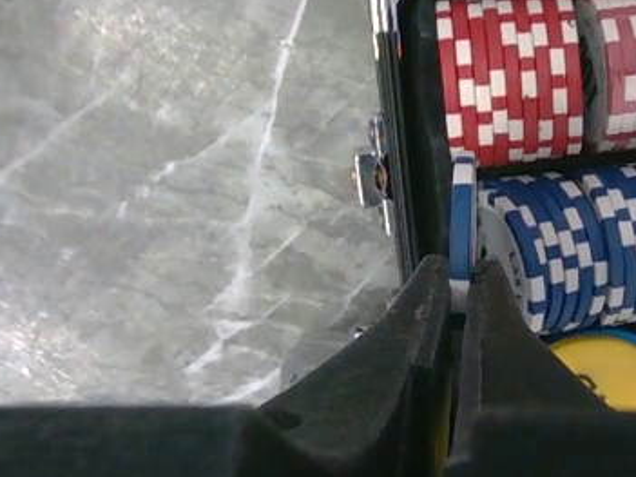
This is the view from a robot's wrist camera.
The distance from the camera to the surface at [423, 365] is 92 millimetres.
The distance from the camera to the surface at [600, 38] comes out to 164 millimetres.
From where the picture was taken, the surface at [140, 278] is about 226 millimetres away.
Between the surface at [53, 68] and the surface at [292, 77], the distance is 59 millimetres.
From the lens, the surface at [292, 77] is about 212 millimetres away.
